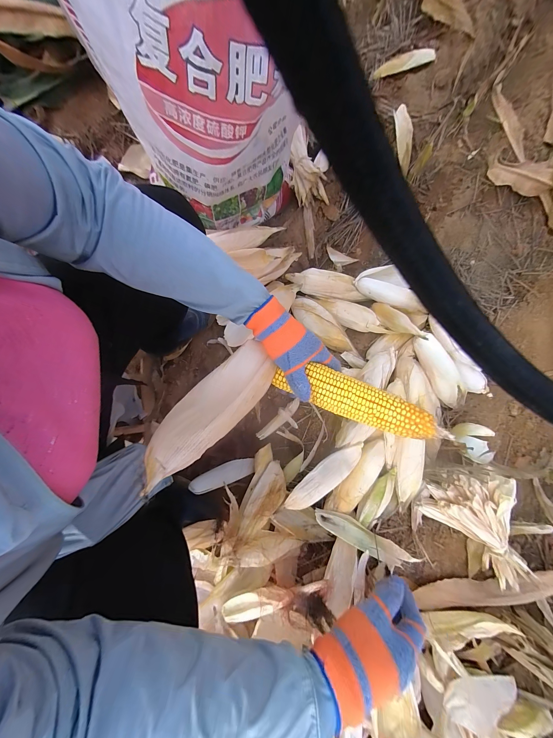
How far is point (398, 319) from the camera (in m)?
0.718
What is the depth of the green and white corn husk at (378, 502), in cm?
61.6
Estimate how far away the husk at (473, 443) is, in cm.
65.3
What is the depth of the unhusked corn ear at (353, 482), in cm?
63.9
